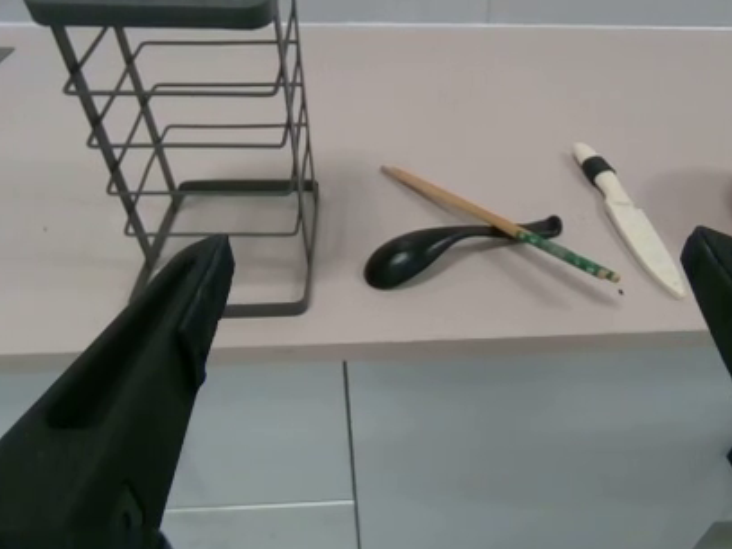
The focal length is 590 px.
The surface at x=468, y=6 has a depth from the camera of 31.8 inches.
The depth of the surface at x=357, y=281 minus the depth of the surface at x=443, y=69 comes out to -11.3 inches.
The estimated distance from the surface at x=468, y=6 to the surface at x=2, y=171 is 23.5 inches.
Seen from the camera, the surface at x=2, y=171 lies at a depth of 21.5 inches.
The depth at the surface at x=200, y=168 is 21.2 inches.
